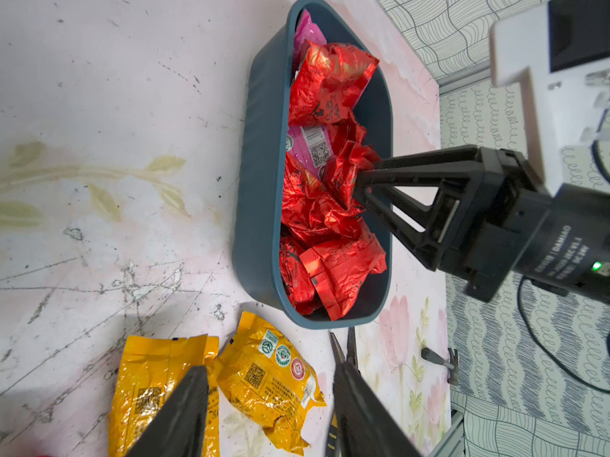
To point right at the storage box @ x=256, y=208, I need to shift 0.010 metres to the left and 0.010 metres up.
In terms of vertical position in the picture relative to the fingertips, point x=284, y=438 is further down.
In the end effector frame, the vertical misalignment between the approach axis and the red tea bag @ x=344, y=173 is 0.026 metres up.
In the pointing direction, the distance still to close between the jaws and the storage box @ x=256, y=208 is 0.119 metres.
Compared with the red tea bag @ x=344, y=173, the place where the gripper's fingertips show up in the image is lower.
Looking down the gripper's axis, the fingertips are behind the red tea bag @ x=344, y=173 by 0.145 metres.
